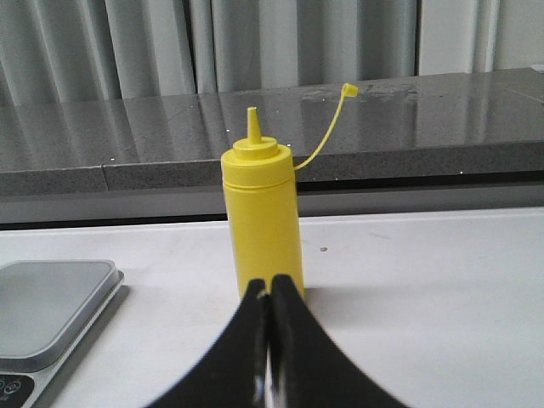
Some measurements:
Q: Compute the norm of the vector from the spot at (386, 249) to the spot at (242, 83). I need it in millimeters.
A: 806
Q: From this vantage point, how far off is the spot at (120, 393)? I need it in millimeters.
A: 340
Q: Please tell me the depth of the spot at (242, 83) as seen from the camera. I need it in millimeters.
A: 1182
Q: Has the spot at (307, 268) got more than 900 mm of space between it and the camera?
A: No
Q: Looking at this photo, is the spot at (431, 223) or the spot at (70, 106) farther from where the picture was taken?
A: spot at (70, 106)
Q: Length of the straight line joining the spot at (431, 223) and the spot at (120, 393)? I need it in millimeters.
A: 412
Q: Estimate the camera's range to the spot at (386, 249). I need it in millimeters.
A: 504
Q: What's the camera's distance to the spot at (421, 176)? I need it in millimeters.
A: 555
